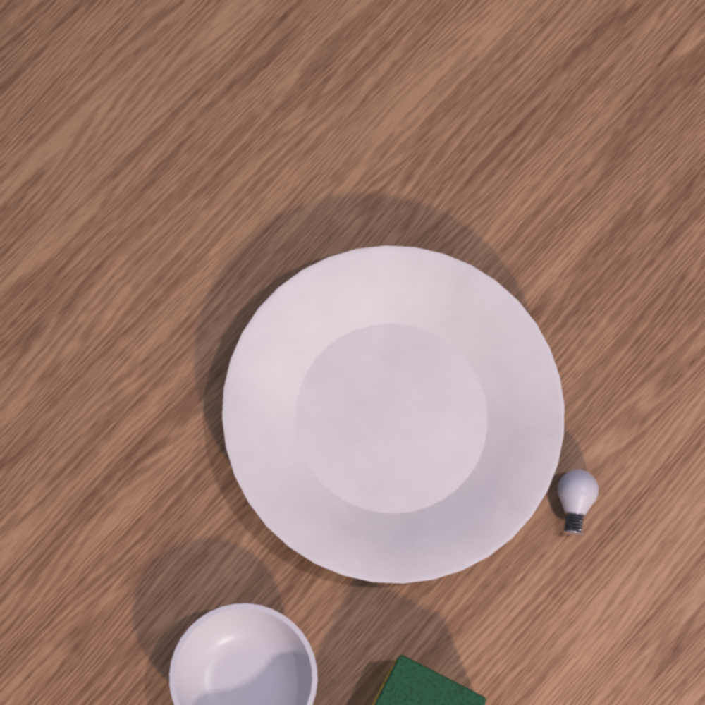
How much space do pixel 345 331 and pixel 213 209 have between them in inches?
4.36

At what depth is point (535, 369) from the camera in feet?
4.398

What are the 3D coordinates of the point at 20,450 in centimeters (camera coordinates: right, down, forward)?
(-19.7, 5.8, 132.9)

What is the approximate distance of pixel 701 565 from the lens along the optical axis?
4.399ft

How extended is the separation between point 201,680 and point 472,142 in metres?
0.369

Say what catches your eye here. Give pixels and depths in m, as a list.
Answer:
- bulb (577, 498): 1.322 m

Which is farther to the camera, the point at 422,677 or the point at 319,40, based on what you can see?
the point at 319,40

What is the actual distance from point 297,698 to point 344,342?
0.704 ft

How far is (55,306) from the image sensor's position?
4.426 feet

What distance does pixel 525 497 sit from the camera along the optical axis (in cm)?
132.2

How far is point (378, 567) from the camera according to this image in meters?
1.308

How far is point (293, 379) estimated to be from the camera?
4.405 feet

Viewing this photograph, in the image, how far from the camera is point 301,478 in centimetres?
132.9

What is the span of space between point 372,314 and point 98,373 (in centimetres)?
16.8

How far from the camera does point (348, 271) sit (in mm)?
1346

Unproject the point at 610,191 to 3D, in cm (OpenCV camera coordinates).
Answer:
(15.9, -10.0, 138.6)
